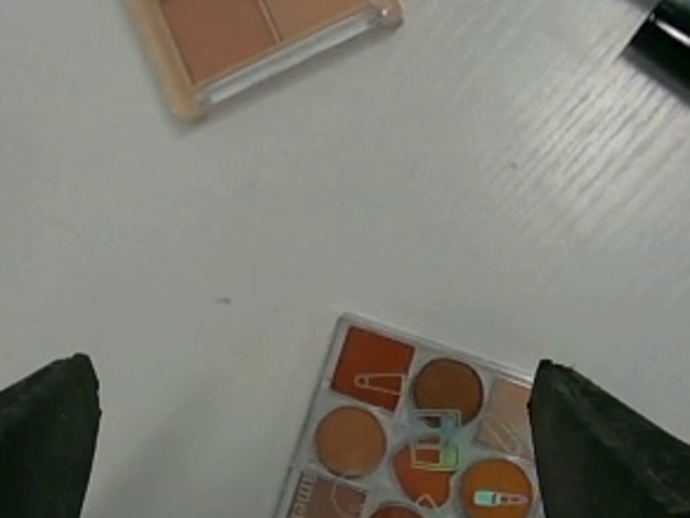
What is the direct line distance between the multicoloured palette near x=409, y=474 and the spot at x=209, y=261 in m? Tell me briefly. Just about 0.080 m.
What is the direct line distance between the spot at x=150, y=154 and the spot at x=551, y=242 in m? Tell me briefly. Just about 0.114 m.
What is the direct line distance between the spot at x=483, y=261 and the spot at x=551, y=481 in m? Tell me briefly. Just about 0.114 m.
What is the direct line distance between the spot at x=677, y=301 and the spot at x=244, y=162 in m? Tell me briefly. Just about 0.122 m.
Is the multicoloured palette near x=409, y=474 at less than 0.4 m from the camera? (yes/no) yes
Can you tell how far the spot at x=551, y=242 is from the camera in m? Tell me briefly. Maybe 0.244 m.
Find the distance between the spot at x=551, y=481 and the camera. (in m) Tell me briefly. Looks like 0.138 m.
